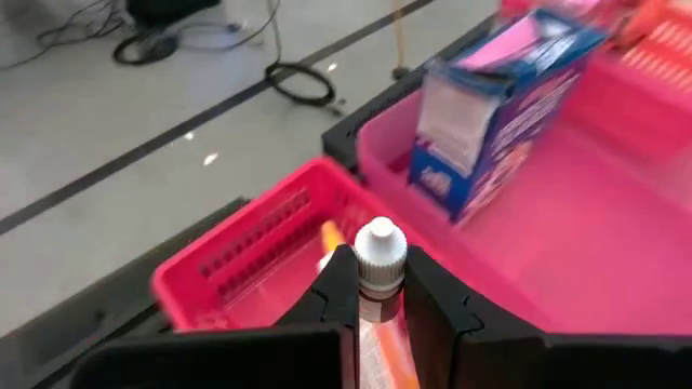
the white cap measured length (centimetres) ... 2.0
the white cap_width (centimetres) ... 1.3
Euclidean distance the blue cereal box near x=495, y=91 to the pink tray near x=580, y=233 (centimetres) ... 15.6
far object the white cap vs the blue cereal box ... blue cereal box
